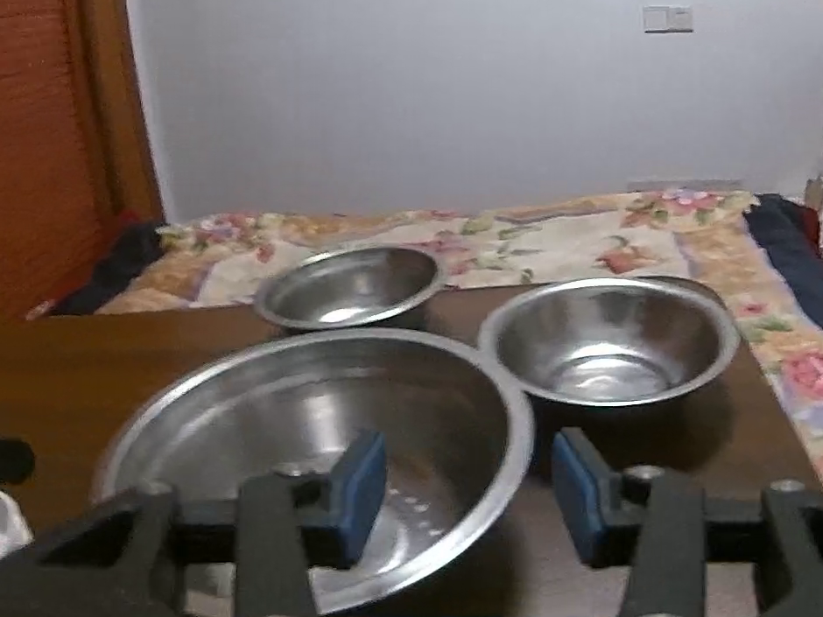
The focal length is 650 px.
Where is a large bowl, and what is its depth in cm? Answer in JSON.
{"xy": [588, 344], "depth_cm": 36.4}
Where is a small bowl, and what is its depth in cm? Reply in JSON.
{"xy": [383, 284], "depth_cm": 44.6}
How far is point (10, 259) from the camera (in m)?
1.02
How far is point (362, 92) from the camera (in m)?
2.10
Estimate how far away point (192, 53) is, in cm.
209.0
